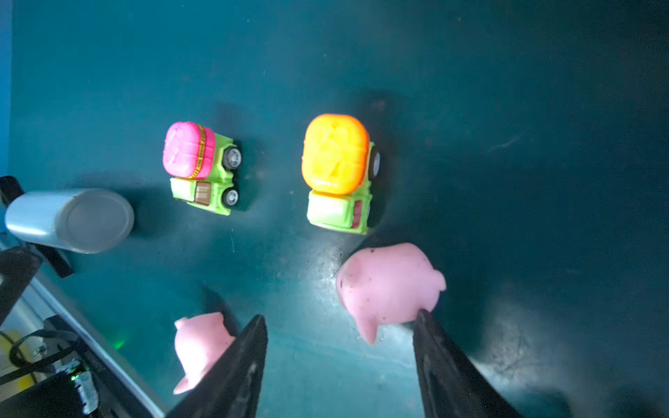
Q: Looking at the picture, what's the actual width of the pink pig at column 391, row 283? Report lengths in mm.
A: around 41 mm
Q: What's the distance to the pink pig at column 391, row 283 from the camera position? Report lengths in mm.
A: around 98 mm
